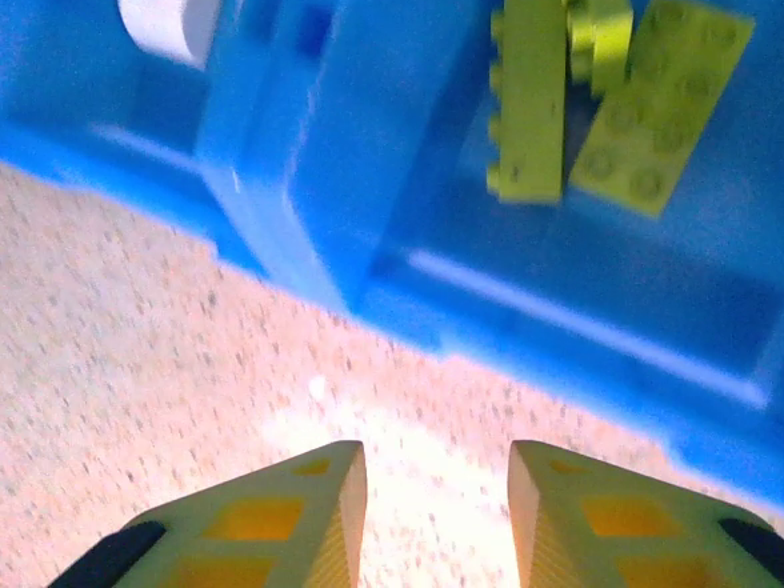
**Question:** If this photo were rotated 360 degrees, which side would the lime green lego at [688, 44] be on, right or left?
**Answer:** Right

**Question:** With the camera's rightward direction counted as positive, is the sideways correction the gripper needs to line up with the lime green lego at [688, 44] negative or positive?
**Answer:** Positive

